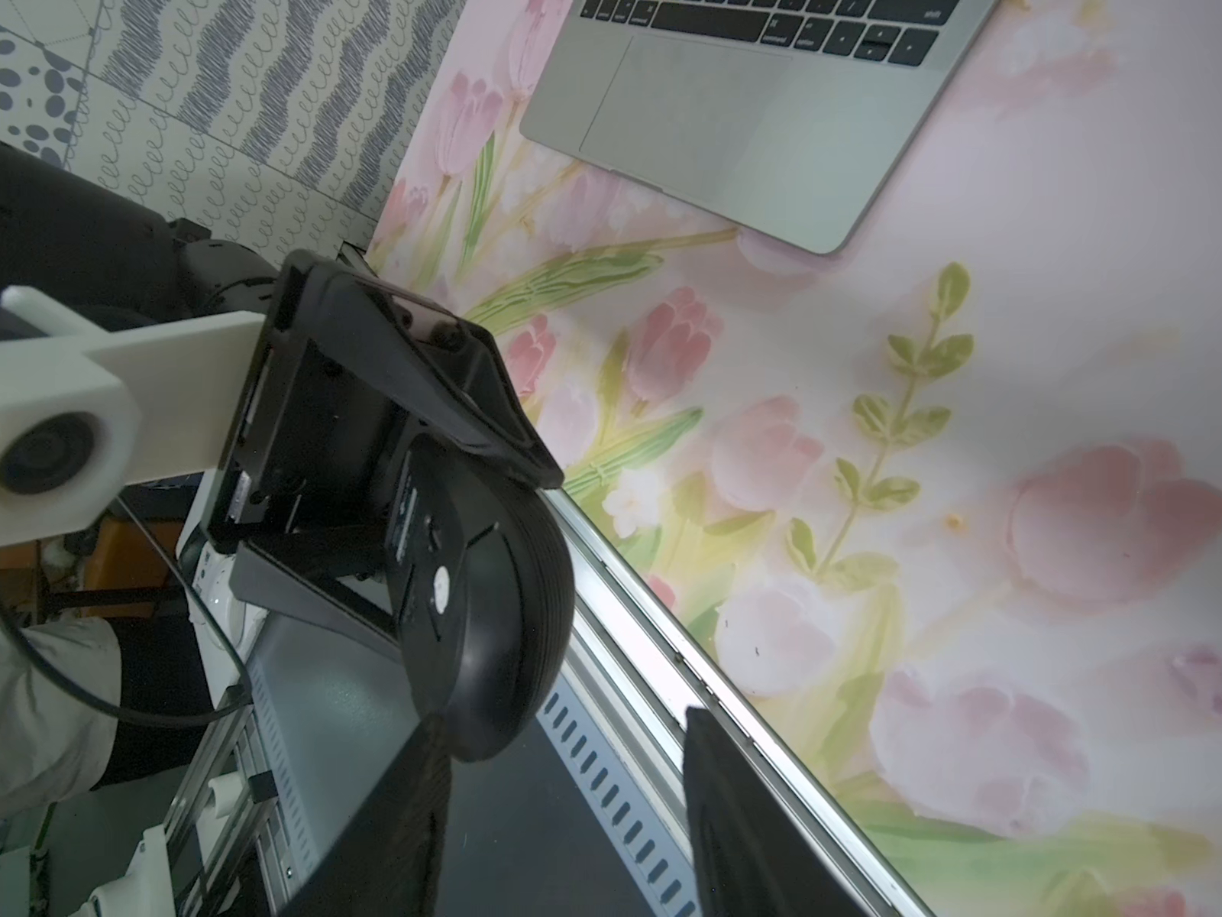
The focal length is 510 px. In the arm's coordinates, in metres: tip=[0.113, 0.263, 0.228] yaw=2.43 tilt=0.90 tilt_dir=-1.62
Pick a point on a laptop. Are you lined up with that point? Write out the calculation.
Laptop: pixel (754, 106)
Going straight down, the gripper lands at: (829, 627)
Gap right in the picture ≈ -0.012 m
Gap up in the picture ≈ 0.287 m
Picture right, in the arm's axes = (cos(yaw), sin(yaw)) = (cos(2.43), sin(2.43)) = (-0.757, 0.653)
Picture up, in the arm's axes = (-sin(yaw), cos(yaw)) = (-0.653, -0.757)
Move = gap right · picture right + gap up · picture up = -0.012 · (-0.757, 0.653) + 0.287 · (-0.653, -0.757) = (-0.178, -0.225) m
Goal = tip + move = (0.113, 0.263) + (-0.178, -0.225) = (-0.065, 0.038) m
Distance to move = √((-0.178)² + (-0.225)²) = 0.287 m
Lined up (within 0.02 m)? 0.287 ≥ 0.02, so no
